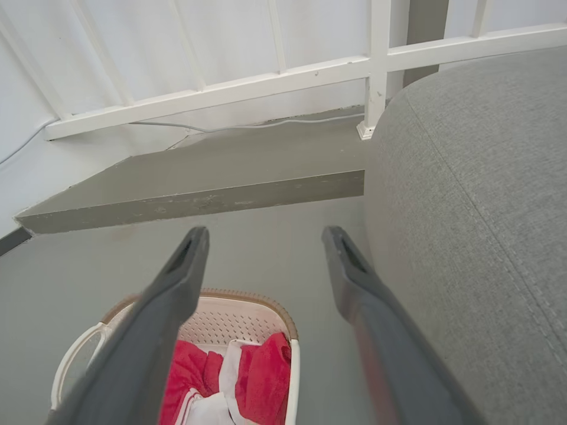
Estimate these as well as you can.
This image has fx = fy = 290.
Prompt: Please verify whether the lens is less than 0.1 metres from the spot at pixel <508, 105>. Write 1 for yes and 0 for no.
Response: 0

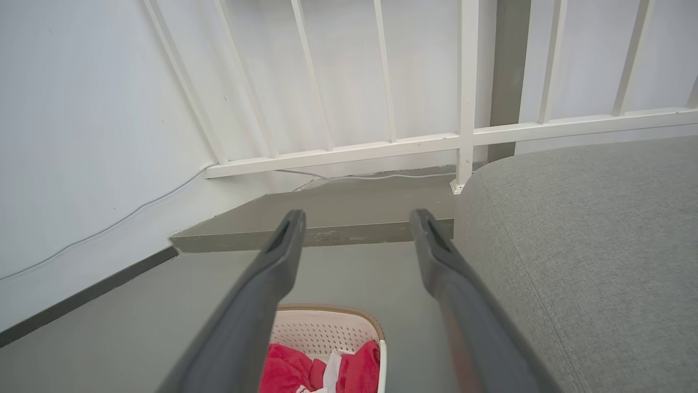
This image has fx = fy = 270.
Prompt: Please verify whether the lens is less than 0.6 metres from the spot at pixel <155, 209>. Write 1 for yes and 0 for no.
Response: 0

